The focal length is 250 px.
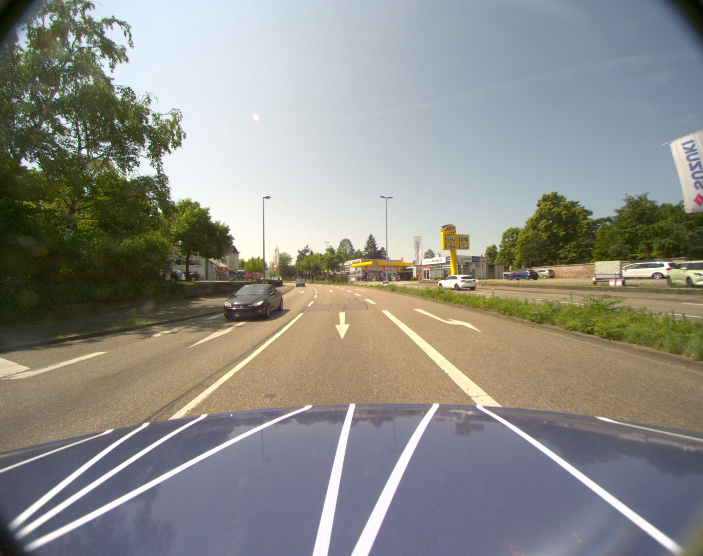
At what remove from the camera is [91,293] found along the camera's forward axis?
37.3 feet

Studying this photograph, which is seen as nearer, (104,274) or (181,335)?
(181,335)

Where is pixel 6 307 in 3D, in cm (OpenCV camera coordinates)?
(-1194, 93, 852)

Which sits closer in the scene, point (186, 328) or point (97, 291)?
point (186, 328)

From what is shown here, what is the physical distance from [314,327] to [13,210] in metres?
10.5

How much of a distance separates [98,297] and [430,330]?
49.3 ft

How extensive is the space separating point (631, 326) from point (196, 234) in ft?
83.2

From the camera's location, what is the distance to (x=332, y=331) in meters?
7.73

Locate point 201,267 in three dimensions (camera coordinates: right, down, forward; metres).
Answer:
(-25.79, -2.33, 42.21)

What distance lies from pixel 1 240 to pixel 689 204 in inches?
1102

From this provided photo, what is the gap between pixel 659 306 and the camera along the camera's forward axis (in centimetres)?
1051

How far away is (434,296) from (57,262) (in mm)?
17664

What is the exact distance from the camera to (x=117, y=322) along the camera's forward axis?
9936 millimetres

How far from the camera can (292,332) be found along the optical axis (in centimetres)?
783

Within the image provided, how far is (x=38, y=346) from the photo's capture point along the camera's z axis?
21.4 feet

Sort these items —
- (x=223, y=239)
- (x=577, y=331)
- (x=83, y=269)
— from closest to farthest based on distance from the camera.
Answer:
(x=577, y=331)
(x=83, y=269)
(x=223, y=239)

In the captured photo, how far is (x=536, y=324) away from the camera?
6.70 metres

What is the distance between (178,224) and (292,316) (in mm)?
16486

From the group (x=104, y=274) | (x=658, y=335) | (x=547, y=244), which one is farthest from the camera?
(x=547, y=244)

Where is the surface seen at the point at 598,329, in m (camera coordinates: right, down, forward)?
(5.25, 1.03, 5.27)

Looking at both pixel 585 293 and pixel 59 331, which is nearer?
pixel 59 331

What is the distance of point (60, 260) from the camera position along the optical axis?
10.2 m

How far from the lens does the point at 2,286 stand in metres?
8.60
